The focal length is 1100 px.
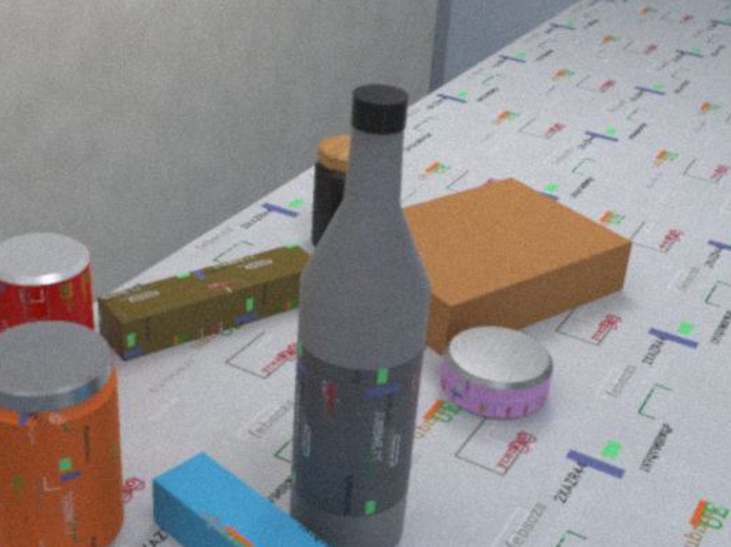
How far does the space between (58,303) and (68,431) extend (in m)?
0.175

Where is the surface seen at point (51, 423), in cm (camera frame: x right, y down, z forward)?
(-17.7, 8.5, 61.6)

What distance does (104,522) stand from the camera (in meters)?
0.675

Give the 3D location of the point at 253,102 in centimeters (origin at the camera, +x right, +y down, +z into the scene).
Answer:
(-17.9, -27.3, 174.3)

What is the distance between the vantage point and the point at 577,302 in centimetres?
98.9

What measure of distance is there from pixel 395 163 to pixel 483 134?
2.516 ft

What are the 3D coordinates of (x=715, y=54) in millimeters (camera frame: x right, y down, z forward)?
(530, -333, 1677)

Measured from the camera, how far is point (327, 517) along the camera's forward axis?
2.232 ft

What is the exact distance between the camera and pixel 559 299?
3.183ft

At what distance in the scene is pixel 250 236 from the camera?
106.9 cm

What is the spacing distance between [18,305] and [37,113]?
2.015ft

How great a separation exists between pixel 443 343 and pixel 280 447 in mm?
179

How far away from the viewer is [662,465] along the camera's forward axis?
2.648ft

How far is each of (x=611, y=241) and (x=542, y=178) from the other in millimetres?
251

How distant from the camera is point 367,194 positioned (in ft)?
1.946

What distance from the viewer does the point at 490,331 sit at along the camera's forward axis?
883mm

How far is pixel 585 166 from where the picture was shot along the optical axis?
4.179 feet

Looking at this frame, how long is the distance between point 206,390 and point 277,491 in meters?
0.127
